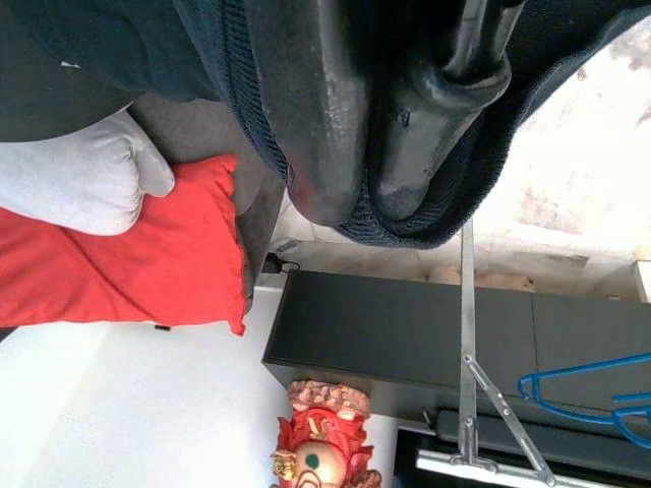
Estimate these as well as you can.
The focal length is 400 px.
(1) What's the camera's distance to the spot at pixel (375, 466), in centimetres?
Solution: 126.4
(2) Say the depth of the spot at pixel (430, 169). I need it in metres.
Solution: 0.072
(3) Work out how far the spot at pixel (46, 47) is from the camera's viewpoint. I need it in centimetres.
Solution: 28.2
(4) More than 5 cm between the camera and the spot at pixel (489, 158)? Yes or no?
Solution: yes
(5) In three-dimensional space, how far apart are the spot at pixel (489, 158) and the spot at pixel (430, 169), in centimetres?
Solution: 3.4
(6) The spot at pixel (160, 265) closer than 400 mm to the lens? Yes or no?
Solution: no
